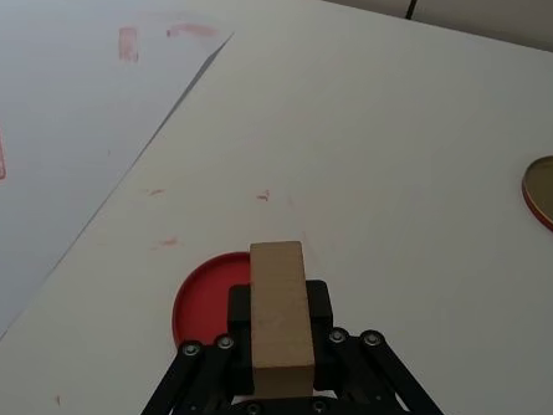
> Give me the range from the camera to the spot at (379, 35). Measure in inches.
14.9in.
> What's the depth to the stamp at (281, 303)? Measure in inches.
6.2in.
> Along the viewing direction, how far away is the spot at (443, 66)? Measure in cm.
36.3cm.
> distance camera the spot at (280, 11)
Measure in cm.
38.1cm.
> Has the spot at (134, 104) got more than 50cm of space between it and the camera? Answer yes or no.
No.
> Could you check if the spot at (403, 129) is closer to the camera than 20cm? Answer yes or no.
No.
